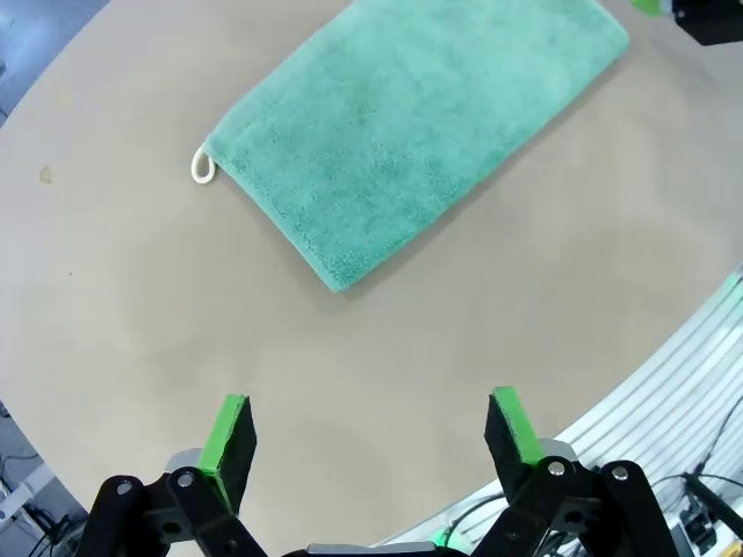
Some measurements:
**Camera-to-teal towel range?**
about 31.1cm

